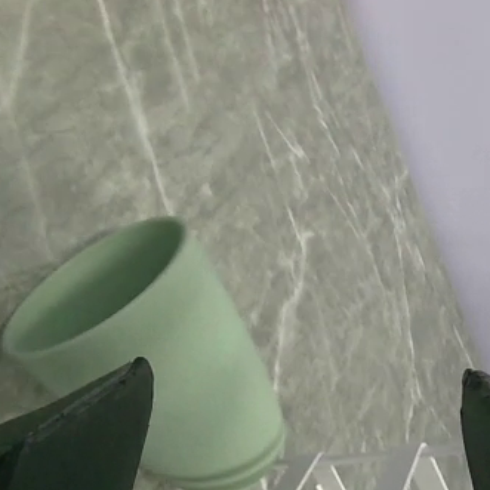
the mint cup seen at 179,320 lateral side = left
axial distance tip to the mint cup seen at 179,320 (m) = 0.041
